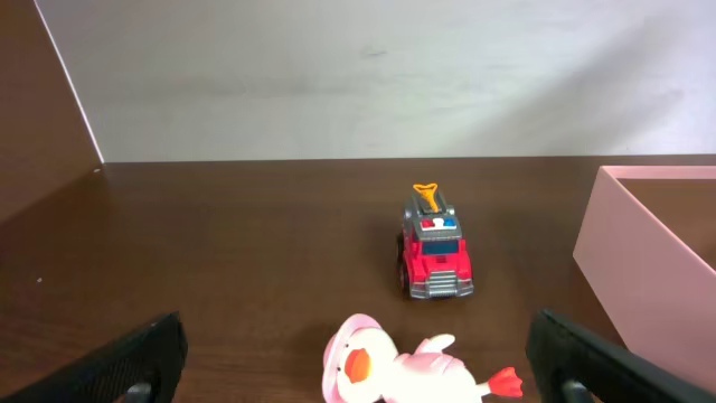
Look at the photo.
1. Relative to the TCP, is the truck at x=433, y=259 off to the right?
Yep.
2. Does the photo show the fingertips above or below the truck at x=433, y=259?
Below.
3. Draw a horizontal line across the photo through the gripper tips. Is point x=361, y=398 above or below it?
Below.
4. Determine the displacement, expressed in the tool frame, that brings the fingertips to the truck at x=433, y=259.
6.7 cm right; 11.7 cm down; 20.0 cm forward.
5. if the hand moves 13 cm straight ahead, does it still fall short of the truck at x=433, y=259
Yep.
